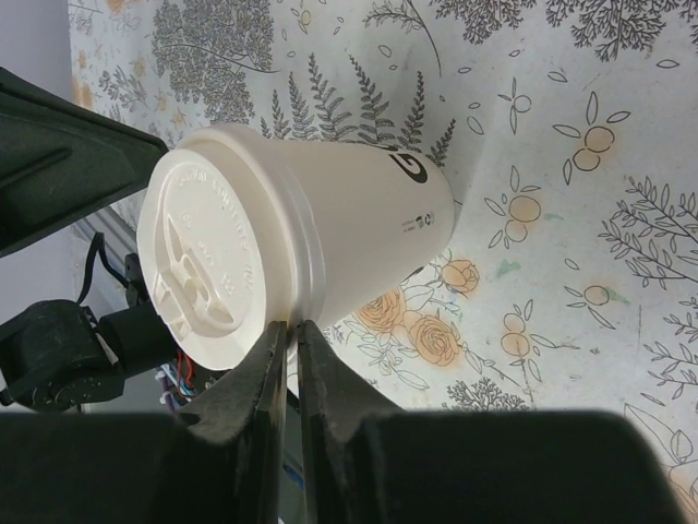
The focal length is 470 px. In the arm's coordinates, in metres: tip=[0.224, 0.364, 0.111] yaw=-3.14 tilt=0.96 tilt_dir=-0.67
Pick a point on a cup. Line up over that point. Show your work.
Cup: pixel (289, 226)
Spot straight below the gripper: (347, 303)
Error right in the picture ~ -0.003 m
Error up in the picture ~ 0.031 m
Picture right, in the arm's axes = (cos(yaw), sin(yaw)) = (cos(-3.14), sin(-3.14)) = (-1.000, -0.002)
Picture up, in the arm's axes = (-sin(yaw), cos(yaw)) = (0.002, -1.000)
Move = error right * picture right + error up * picture up = -0.003 * (-1.000, -0.002) + 0.031 * (0.002, -1.000) = (0.003, -0.031) m
Target = tip + move = (0.224, 0.364) + (0.003, -0.031) = (0.227, 0.333) m
Length of the move = sqrt(0.003**2 + (-0.031)**2) = 0.031 m
Lined up already (within 0.02 m)? 0.031 >= 0.02, so no
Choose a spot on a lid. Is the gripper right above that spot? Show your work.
Lid: pixel (215, 272)
Spot straight below the gripper: (347, 303)
Error right in the picture ~ -0.033 m
Error up in the picture ~ 0.010 m
Picture right, in the arm's axes = (cos(yaw), sin(yaw)) = (cos(-3.14), sin(-3.14)) = (-1.000, -0.002)
Picture up, in the arm's axes = (-sin(yaw), cos(yaw)) = (0.002, -1.000)
Move = error right * picture right + error up * picture up = -0.033 * (-1.000, -0.002) + 0.010 * (0.002, -1.000) = (0.033, -0.010) m
Target = tip + move = (0.224, 0.364) + (0.033, -0.010) = (0.257, 0.354) m
Length of the move = sqrt(0.033**2 + (-0.010)**2) = 0.034 m
Lined up (within 0.02 m)? 0.034 >= 0.02, so no
